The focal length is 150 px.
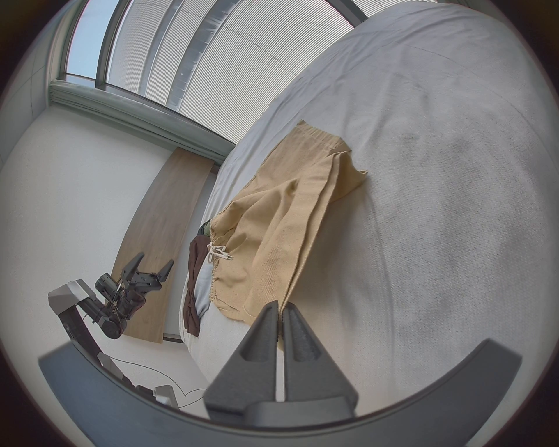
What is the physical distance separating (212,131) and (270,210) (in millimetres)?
1383

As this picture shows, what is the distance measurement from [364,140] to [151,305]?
1159 millimetres

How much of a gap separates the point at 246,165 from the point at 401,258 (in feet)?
2.043

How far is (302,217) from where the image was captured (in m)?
0.122

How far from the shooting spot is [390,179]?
133 mm

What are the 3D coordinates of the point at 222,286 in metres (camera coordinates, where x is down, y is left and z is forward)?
(0.158, 0.147, 0.359)

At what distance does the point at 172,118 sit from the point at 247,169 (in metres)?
1.041

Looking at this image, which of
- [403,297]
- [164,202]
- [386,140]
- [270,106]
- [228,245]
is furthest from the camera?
[164,202]

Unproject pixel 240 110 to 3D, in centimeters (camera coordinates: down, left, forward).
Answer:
(-92.1, 31.8, 102.3)

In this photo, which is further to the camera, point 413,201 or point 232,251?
point 232,251

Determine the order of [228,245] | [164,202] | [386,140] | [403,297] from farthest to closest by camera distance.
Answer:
1. [164,202]
2. [228,245]
3. [386,140]
4. [403,297]

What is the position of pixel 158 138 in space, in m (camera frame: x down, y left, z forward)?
(-0.771, 1.081, 1.006)

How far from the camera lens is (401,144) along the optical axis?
0.128m

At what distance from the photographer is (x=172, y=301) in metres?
0.770

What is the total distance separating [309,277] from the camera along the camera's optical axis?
18.0 centimetres

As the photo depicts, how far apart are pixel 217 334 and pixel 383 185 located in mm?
463

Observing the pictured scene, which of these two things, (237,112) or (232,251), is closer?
(232,251)

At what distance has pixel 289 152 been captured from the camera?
0.333 meters

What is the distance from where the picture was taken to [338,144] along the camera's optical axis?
7.43 inches

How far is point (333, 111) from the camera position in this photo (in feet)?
0.839

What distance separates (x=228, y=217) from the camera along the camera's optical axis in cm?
35.8

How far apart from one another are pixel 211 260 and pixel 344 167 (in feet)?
1.458

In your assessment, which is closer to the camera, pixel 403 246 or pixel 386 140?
pixel 403 246
